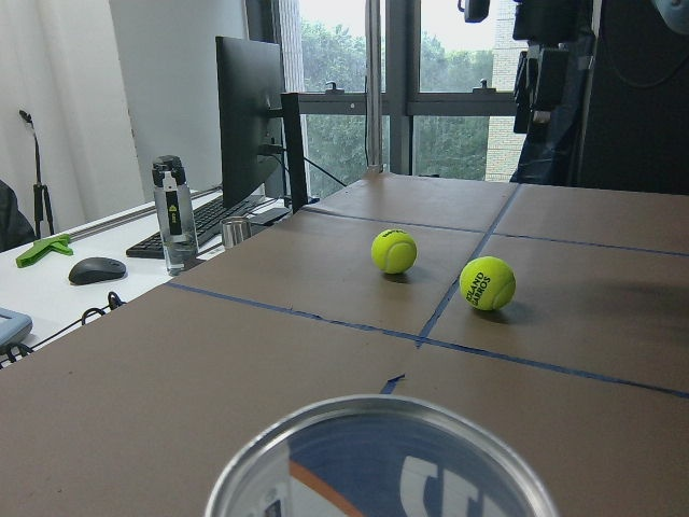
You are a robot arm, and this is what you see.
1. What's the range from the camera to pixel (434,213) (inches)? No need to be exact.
roughly 41 inches
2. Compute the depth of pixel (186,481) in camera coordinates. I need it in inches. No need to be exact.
roughly 15 inches
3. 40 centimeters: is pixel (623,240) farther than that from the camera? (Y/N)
Y
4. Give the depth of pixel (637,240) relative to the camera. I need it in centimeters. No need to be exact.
roughly 85 centimeters
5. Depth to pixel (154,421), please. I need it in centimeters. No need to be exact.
roughly 46 centimeters
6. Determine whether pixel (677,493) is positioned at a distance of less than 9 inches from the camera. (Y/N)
N
